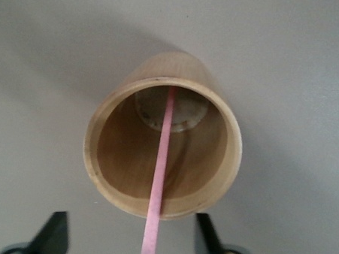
Q1. Should the jaws be shifted right to match up with the orange-brown cup at 200,156?
(1) No
(2) Yes
A1. (2) Yes

Q2. Should the jaws be shifted right to match up with the pink chopstick at 158,178?
(1) Yes
(2) No
A2. (1) Yes

Q3. What is the remaining forward travel for the fingers to reach the orange-brown cup at 200,156?
(1) 43mm
(2) 21mm
A3. (1) 43mm

Q4. In the end effector frame, what up/down move lines me up with the pink chopstick at 158,178?
(1) 25mm up
(2) 25mm down
A4. (1) 25mm up

